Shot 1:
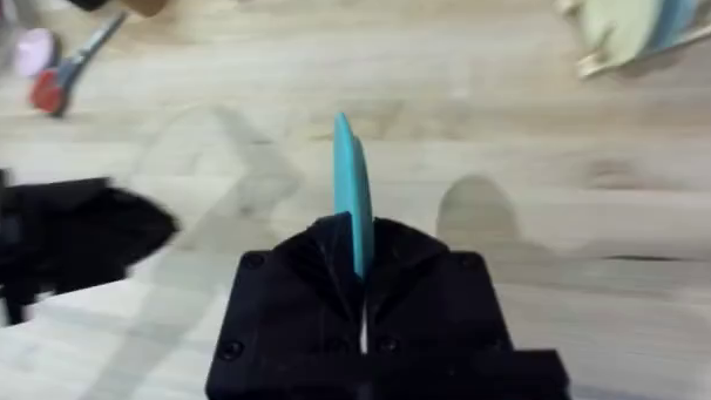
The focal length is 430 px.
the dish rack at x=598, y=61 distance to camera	39 cm
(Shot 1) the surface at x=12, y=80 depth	72 cm
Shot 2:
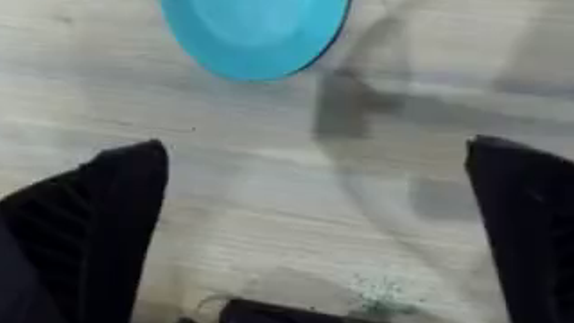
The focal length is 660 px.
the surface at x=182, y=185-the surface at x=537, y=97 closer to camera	the surface at x=537, y=97
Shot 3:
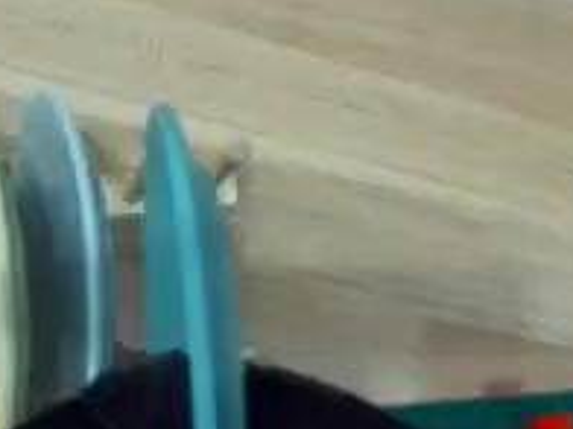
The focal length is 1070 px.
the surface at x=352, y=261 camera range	41 cm
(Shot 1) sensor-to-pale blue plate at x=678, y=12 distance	30 cm
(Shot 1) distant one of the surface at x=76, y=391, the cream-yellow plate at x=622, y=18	the surface at x=76, y=391
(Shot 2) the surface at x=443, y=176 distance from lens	39 cm
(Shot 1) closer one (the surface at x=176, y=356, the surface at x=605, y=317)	the surface at x=605, y=317
